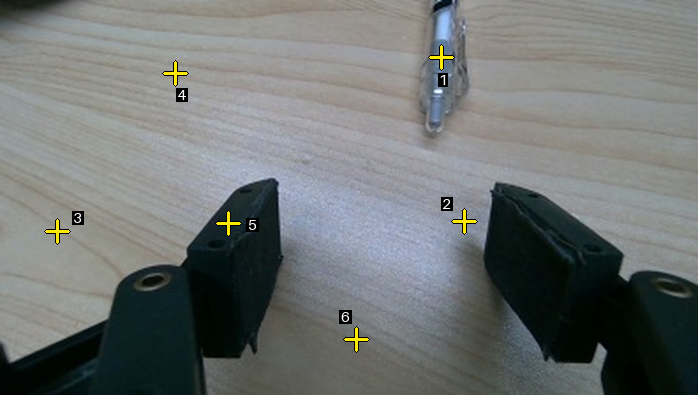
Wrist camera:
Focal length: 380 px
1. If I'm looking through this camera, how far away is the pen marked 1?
132 mm
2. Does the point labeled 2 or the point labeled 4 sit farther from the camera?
the point labeled 4
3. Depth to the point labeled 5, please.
74 mm
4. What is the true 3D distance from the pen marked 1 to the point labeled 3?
132 mm
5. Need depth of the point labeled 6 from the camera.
97 mm
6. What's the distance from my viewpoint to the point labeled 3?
111 mm
